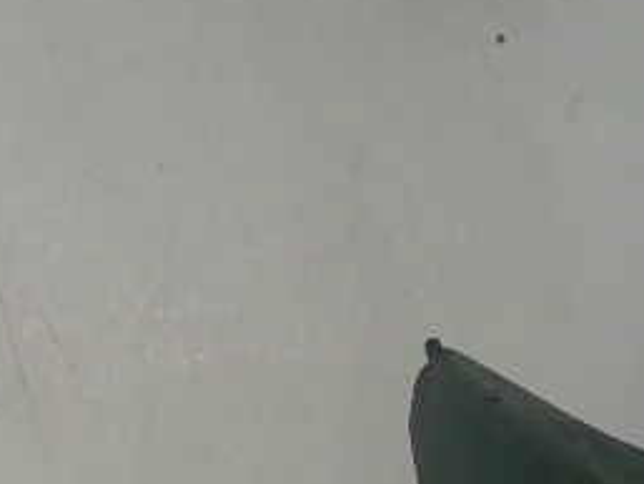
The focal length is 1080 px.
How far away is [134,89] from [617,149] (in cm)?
10.5

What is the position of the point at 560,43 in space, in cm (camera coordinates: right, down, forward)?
(4.5, -3.8, 22.2)

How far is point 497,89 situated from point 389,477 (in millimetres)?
100

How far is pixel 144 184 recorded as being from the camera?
25.9 centimetres

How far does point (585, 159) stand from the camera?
23.0cm

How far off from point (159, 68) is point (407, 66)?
56 millimetres

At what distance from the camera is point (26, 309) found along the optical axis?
28.4 cm

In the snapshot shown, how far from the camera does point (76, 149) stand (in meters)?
0.261

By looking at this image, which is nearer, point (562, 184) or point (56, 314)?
point (562, 184)

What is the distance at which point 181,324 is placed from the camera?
0.272 meters

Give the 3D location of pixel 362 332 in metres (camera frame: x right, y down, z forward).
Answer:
(0.008, 0.021, 0.258)

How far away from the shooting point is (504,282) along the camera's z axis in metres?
0.244

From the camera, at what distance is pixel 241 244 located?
0.259m

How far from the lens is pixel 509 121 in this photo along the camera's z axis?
231 mm

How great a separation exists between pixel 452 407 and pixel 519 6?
0.360 feet

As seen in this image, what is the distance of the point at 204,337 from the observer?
0.272m

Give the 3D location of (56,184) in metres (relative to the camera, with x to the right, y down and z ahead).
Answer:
(-0.067, -0.015, 0.266)

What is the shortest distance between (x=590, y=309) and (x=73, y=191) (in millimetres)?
122

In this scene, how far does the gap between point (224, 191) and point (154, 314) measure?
0.041 metres
